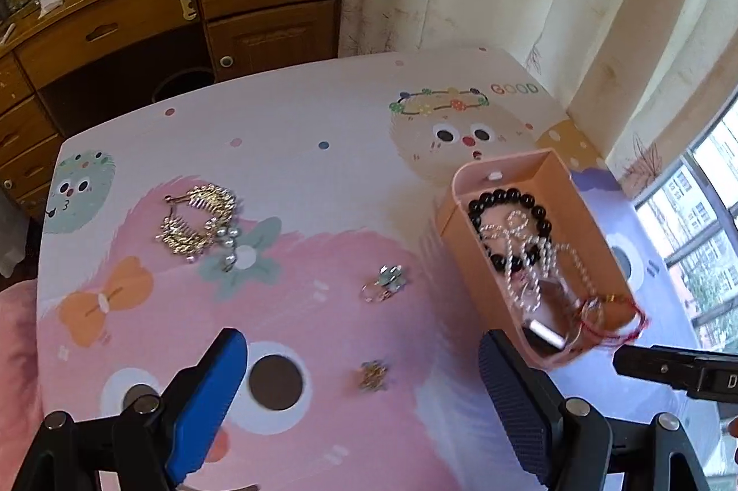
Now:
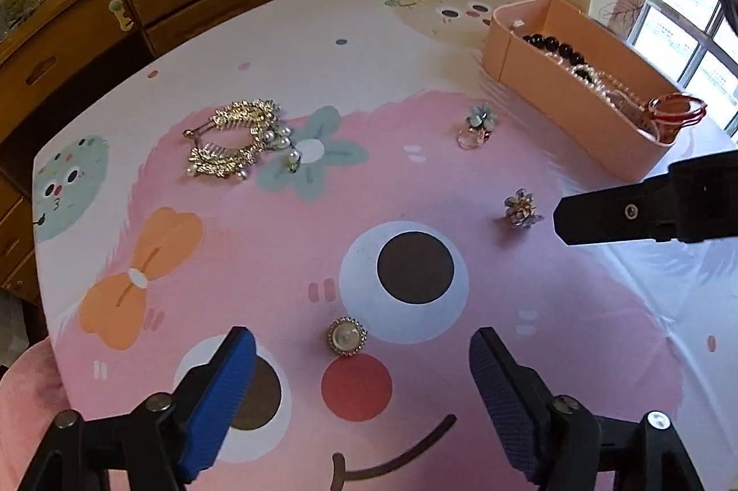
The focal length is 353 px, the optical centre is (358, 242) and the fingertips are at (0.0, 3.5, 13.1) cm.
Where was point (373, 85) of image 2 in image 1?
[323, 207]
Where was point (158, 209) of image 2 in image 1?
[130, 256]
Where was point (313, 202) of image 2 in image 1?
[226, 303]
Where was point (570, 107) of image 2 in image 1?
[482, 293]
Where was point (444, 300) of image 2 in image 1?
[284, 413]
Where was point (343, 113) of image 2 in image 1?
[284, 230]
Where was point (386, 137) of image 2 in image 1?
[305, 267]
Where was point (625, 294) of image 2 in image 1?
[441, 468]
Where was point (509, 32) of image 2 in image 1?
[456, 199]
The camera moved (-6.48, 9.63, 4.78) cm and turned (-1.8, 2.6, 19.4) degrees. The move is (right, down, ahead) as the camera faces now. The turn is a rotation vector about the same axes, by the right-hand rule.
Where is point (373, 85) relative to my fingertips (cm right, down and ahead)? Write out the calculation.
Match in image 1: (323, 207)
Lens distortion: too large to triangulate
Estimated depth ≈ 25.2 cm
Right of the camera ≈ 1.2 cm
Down from the camera ≈ -12.0 cm
Offset = (right, down, depth) - fingertips = (1.2, -12.0, 25.2) - (0.0, 3.5, 13.1) = (1.2, -15.5, 12.1) cm
Would the fingertips close on that exact spot? no
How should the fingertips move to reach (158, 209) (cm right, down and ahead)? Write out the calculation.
Match in image 1: (130, 256)
Lens distortion: too large to triangulate
Estimated depth ≈ 21.4 cm
Right of the camera ≈ -13.7 cm
Down from the camera ≈ -2.3 cm
Offset = (right, down, depth) - fingertips = (-13.7, -2.3, 21.4) - (0.0, 3.5, 13.1) = (-13.7, -5.8, 8.3) cm
Would the fingertips close on that exact spot? no
